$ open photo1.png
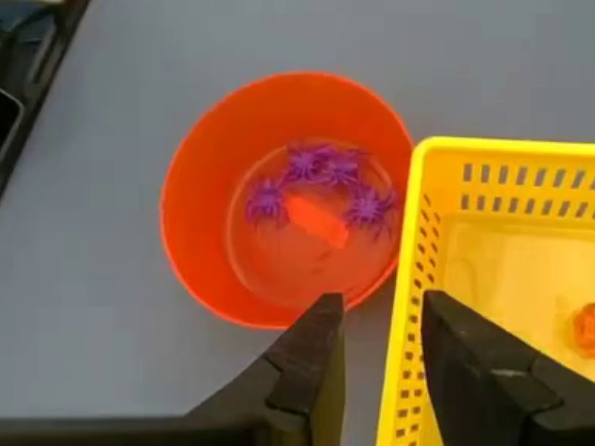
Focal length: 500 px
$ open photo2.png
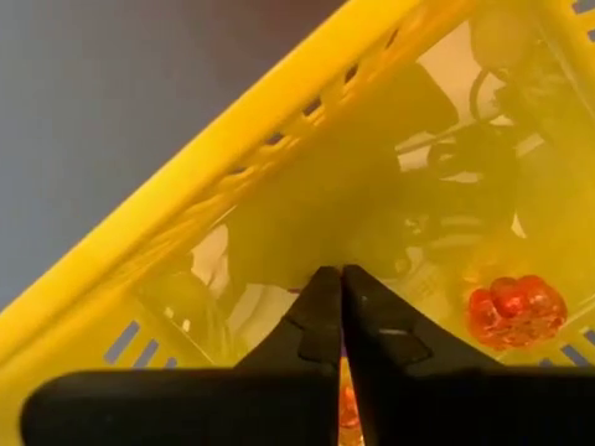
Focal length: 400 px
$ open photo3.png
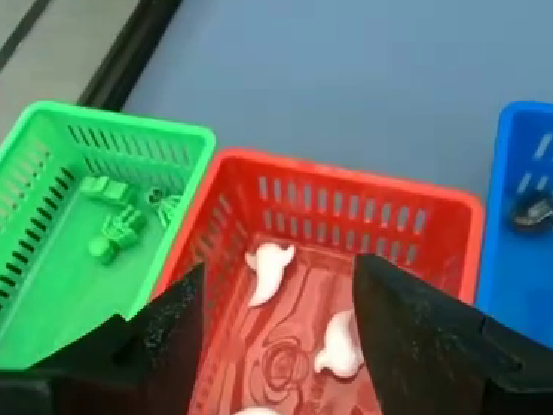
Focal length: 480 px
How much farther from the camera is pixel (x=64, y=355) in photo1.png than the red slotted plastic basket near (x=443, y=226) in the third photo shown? 6.9cm.
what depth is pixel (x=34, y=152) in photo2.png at 9.6cm.
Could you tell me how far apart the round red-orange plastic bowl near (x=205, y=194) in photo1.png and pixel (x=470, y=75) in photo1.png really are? 14.9cm.
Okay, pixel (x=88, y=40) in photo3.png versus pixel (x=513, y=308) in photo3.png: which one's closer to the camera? Pixel (x=513, y=308) in photo3.png.
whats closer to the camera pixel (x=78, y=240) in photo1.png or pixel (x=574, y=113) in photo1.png Pixel (x=574, y=113) in photo1.png.
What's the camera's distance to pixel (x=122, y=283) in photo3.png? 24.8cm.
